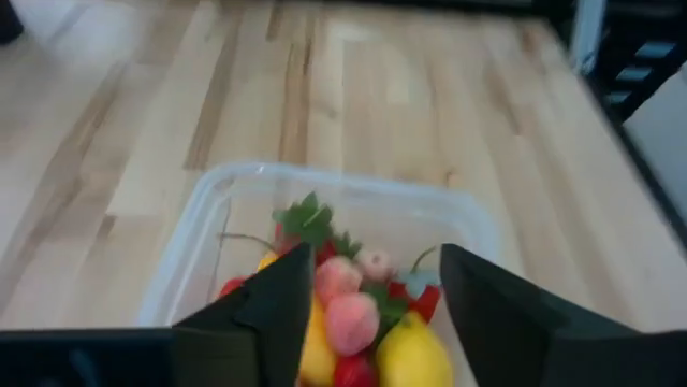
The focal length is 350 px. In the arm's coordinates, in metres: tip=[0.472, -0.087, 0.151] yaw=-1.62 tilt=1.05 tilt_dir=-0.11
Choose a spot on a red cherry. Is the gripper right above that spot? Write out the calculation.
Red cherry: pixel (354, 372)
Going straight down, the gripper lands at: (348, 344)
Error right in the picture ≈ 0.003 m
Error up in the picture ≈ -0.014 m
Picture right, in the arm's axes = (cos(yaw), sin(yaw)) = (cos(-1.62), sin(-1.62)) = (-0.049, -0.999)
Picture up, in the arm's axes = (-sin(yaw), cos(yaw)) = (0.999, -0.049)
Move = error right × picture right + error up × picture up = 0.003 × (-0.049, -0.999) + (-0.014) × (0.999, -0.049) = (-0.014, -0.002) m
Target = tip + move = (0.472, -0.087) + (-0.014, -0.002) = (0.458, -0.089) m
Length of the move = √((-0.014)² + (-0.002)²) = 0.014 m
Lined up (within 0.02 m)? 0.014 < 0.02, so yes
